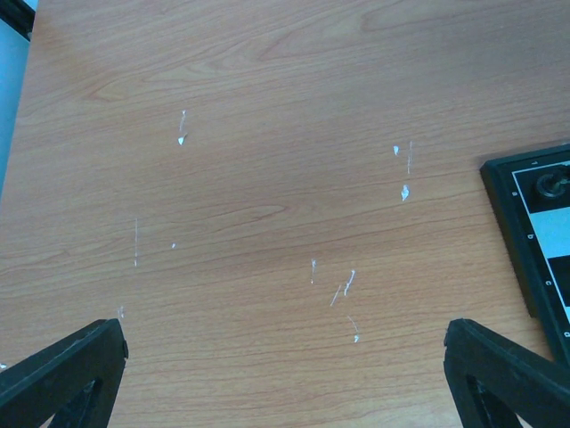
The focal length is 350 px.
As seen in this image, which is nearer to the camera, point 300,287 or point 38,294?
point 300,287

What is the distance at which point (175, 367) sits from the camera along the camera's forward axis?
0.924ft

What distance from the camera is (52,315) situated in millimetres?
324

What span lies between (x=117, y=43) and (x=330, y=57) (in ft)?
0.872

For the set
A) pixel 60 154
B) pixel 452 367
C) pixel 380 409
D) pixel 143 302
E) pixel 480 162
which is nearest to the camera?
pixel 452 367

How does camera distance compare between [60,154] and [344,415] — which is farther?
[60,154]

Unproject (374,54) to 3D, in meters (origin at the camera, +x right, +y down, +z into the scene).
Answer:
(0.087, -0.151, 0.325)

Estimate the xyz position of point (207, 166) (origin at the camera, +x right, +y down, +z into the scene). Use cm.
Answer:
(-7.1, -4.7, 33.2)

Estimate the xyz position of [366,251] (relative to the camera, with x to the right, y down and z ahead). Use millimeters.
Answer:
(67, 28, 274)

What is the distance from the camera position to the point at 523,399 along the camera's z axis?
0.212ft

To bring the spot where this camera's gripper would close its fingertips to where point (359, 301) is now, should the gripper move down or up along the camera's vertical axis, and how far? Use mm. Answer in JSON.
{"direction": "down", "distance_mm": 31}

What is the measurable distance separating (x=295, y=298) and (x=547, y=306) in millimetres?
169

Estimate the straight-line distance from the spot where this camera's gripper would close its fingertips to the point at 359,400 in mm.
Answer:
185

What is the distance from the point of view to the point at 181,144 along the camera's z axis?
0.347 m

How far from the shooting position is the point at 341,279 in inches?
10.69

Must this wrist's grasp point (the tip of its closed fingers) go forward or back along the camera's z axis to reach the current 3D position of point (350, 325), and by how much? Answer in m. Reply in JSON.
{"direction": "forward", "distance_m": 0.165}

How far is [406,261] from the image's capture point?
0.264 m

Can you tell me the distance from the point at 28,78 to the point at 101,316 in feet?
1.093

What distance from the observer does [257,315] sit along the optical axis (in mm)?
279

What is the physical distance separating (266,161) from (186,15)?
0.224m

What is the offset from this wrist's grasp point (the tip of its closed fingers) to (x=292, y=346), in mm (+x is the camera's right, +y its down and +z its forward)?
(8, 65, 170)

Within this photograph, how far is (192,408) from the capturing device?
269mm

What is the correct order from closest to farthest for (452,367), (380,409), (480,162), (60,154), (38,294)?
(452,367)
(380,409)
(480,162)
(38,294)
(60,154)

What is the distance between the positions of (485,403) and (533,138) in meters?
0.262

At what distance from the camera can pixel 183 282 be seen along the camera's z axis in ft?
0.992

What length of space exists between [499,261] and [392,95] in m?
0.163
